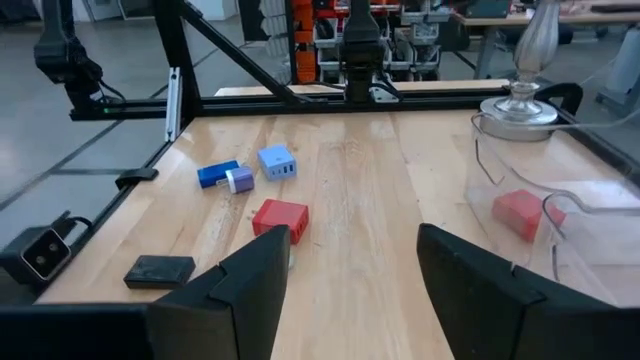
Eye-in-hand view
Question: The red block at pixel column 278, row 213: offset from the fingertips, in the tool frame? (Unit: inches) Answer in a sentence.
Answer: In the gripper's own frame, the offset from the fingertips to the red block at pixel column 278, row 213 is 2.5 in left, 4.6 in down and 9.9 in forward.

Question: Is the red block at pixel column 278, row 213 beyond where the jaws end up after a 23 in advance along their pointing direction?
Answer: no

